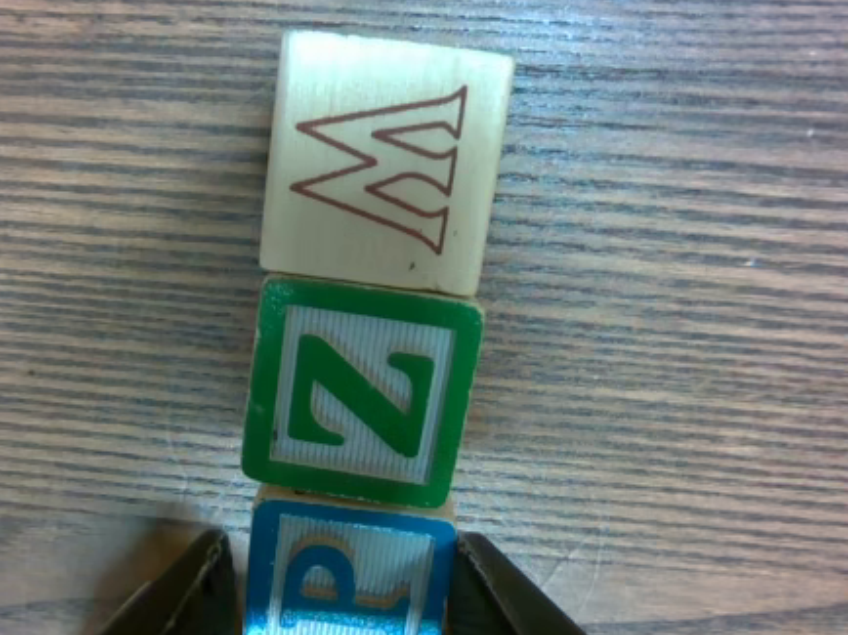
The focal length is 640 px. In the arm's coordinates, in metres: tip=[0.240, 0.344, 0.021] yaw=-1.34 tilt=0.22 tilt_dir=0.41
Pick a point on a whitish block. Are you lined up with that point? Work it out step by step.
Whitish block: at (389, 106)
Spot straight below the gripper: (336, 568)
Error right in the picture ~ 0.006 m
Error up in the picture ~ 0.065 m
Picture right, in the arm's axes = (cos(yaw), sin(yaw)) = (cos(-1.34), sin(-1.34)) = (0.229, -0.973)
Picture up, in the arm's axes = (-sin(yaw), cos(yaw)) = (0.973, 0.229)
Move = error right * picture right + error up * picture up = 0.006 * (0.229, -0.973) + 0.065 * (0.973, 0.229) = (0.065, 0.009) m
New position = tip + move = (0.240, 0.344) + (0.065, 0.009) = (0.305, 0.353) m
Length of the move = sqrt(0.065**2 + 0.009**2) = 0.066 m
Lined up (within 0.02 m)? 0.066 >= 0.02, so no
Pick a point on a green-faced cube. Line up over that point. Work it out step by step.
Green-faced cube: at (368, 350)
Spot straight below the gripper: (336, 568)
Error right in the picture ~ 0.004 m
Error up in the picture ~ 0.034 m
Picture right, in the arm's axes = (cos(yaw), sin(yaw)) = (cos(-1.34), sin(-1.34)) = (0.229, -0.973)
Picture up, in the arm's axes = (-sin(yaw), cos(yaw)) = (0.973, 0.229)
Move = error right * picture right + error up * picture up = 0.004 * (0.229, -0.973) + 0.034 * (0.973, 0.229) = (0.034, 0.004) m
New position = tip + move = (0.240, 0.344) + (0.034, 0.004) = (0.274, 0.348) m
Length of the move = sqrt(0.034**2 + 0.004**2) = 0.034 m
Lined up to begin with (within 0.02 m)? 0.034 >= 0.02, so no
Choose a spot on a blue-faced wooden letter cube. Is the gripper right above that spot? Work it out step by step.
Blue-faced wooden letter cube: at (350, 563)
Spot straight below the gripper: (336, 568)
Error right in the picture ~ 0.002 m
Error up in the picture ~ 0.001 m
Picture right, in the arm's axes = (cos(yaw), sin(yaw)) = (cos(-1.34), sin(-1.34)) = (0.229, -0.973)
Picture up, in the arm's axes = (-sin(yaw), cos(yaw)) = (0.973, 0.229)
Move = error right * picture right + error up * picture up = 0.002 * (0.229, -0.973) + 0.001 * (0.973, 0.229) = (0.001, -0.002) m
New position = tip + move = (0.240, 0.344) + (0.001, -0.002) = (0.241, 0.342) m
Length of the move = sqrt(0.001**2 + (-0.002)**2) = 0.002 m
Lined up (within 0.02 m)? 0.002 < 0.02, so yes
